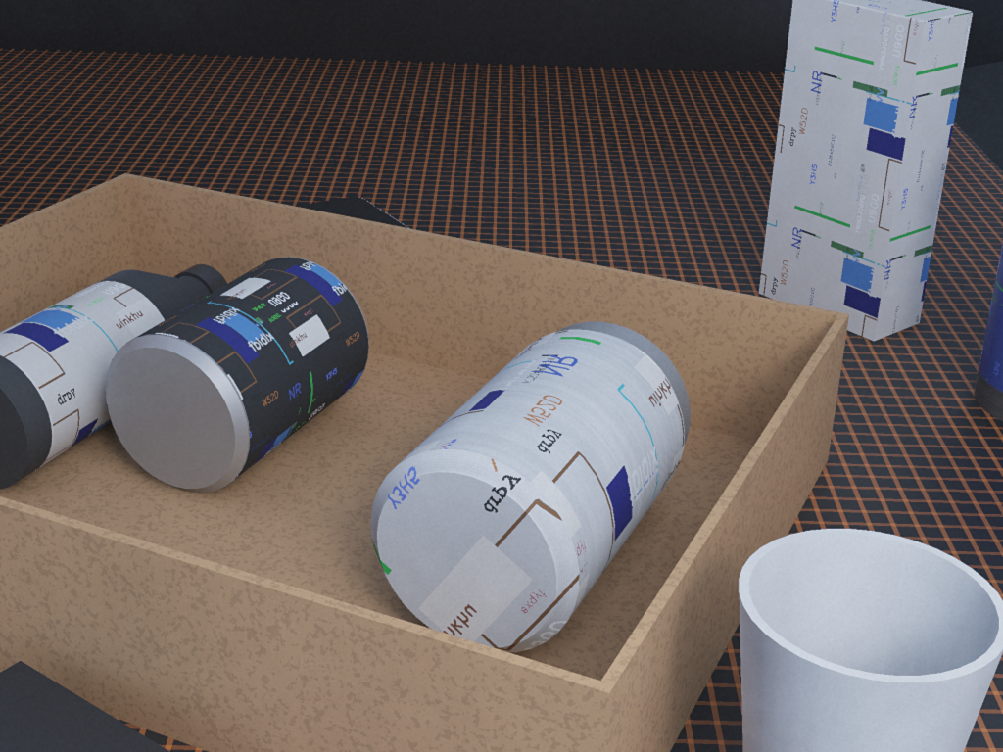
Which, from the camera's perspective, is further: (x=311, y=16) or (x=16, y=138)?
(x=311, y=16)

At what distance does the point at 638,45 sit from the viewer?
1337 mm

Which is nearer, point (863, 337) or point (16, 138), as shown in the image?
point (863, 337)

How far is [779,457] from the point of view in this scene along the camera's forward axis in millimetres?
567

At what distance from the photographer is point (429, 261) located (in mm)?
731

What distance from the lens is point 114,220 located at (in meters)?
0.790

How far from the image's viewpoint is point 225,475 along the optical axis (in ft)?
2.021

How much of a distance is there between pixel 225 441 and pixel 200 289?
0.504ft

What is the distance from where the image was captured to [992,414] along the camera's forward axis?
2.394ft

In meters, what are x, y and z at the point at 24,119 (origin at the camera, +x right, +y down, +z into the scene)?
(-0.374, -0.201, 1.140)

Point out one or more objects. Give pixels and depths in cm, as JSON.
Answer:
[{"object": "can", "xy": [236, 373], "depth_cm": 60.3}, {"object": "jar", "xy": [532, 486], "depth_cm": 49.8}]

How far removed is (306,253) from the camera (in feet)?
2.498

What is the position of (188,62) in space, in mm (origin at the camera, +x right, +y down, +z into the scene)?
(-284, -285, 1317)

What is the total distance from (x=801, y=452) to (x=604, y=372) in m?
0.102

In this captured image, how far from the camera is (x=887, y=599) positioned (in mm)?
453

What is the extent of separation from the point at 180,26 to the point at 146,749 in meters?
0.994

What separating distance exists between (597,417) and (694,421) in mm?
167

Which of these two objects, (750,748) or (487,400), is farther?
(487,400)
